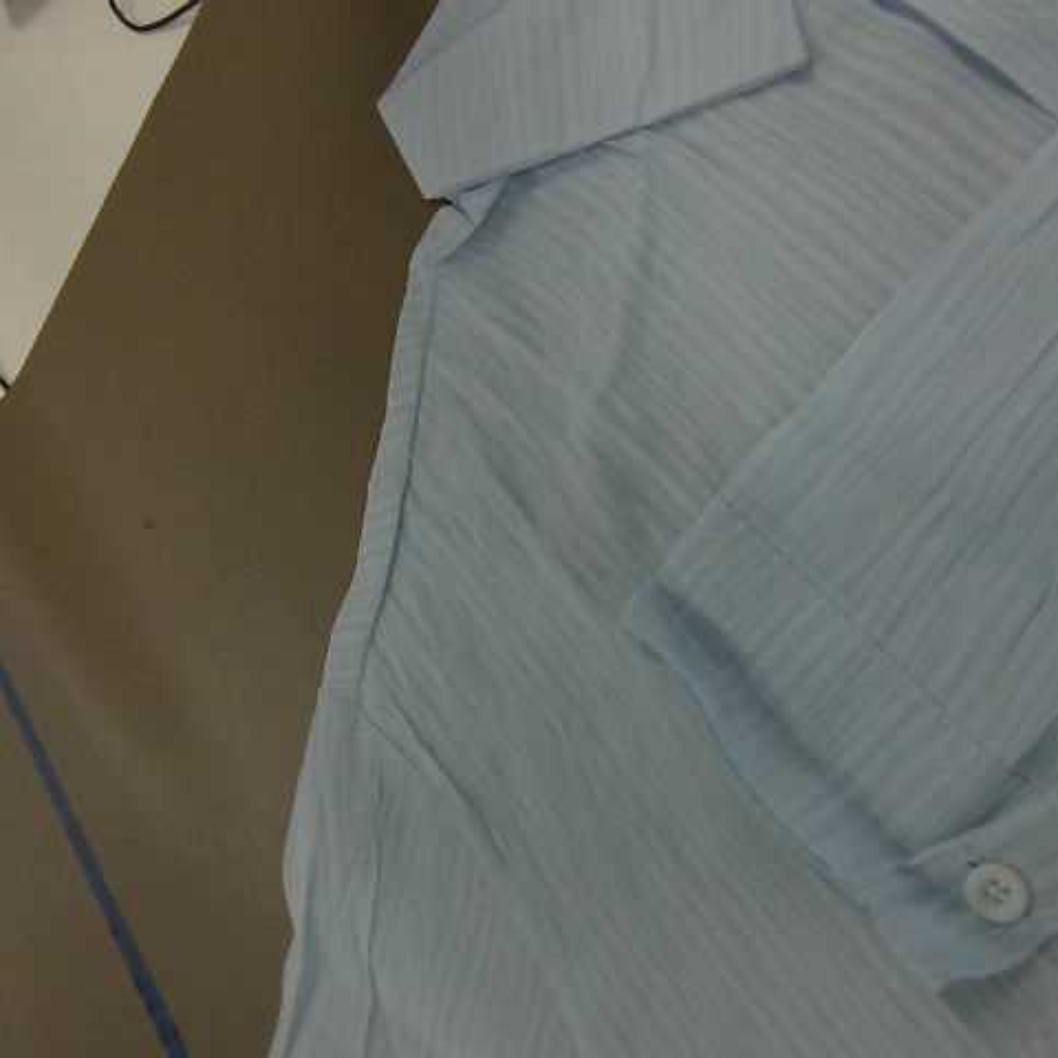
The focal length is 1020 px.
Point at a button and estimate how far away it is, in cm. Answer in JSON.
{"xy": [997, 891], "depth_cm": 21.2}
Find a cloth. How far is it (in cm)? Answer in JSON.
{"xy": [765, 386], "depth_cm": 24.8}
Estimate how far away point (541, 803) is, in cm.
28.0
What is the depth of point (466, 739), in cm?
29.5
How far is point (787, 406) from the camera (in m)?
0.245
